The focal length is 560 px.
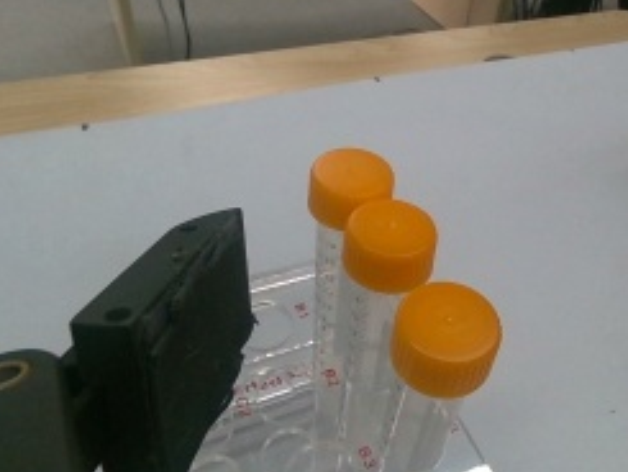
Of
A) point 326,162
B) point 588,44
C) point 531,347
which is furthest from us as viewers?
point 588,44

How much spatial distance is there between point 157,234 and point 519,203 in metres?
0.200

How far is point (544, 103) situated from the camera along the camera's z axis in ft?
1.316

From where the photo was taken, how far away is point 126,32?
1532 mm

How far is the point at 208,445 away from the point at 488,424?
4.89 inches

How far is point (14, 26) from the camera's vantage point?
196.7cm

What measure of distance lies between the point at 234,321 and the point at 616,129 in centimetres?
38.3

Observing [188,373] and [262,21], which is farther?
[262,21]

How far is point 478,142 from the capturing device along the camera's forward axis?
360 millimetres

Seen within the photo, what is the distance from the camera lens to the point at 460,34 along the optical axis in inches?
20.93

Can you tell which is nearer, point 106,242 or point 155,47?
point 106,242

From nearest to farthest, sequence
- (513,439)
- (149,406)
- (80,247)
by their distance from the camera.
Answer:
(149,406) < (513,439) < (80,247)

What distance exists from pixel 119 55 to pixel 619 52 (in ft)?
5.534

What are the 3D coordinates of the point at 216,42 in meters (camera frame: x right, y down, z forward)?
(-0.317, -0.648, 1.927)

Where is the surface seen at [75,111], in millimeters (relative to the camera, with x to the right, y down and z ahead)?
(-159, -84, 405)

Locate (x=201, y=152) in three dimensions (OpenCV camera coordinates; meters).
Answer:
(-0.065, -0.049, 0.341)

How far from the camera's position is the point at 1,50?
1.849 metres

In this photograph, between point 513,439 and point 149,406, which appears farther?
point 513,439

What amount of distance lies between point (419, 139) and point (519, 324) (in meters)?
0.153

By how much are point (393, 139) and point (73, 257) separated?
0.196m

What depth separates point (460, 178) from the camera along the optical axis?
1.089ft

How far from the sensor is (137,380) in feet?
0.218

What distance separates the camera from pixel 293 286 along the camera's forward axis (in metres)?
0.173
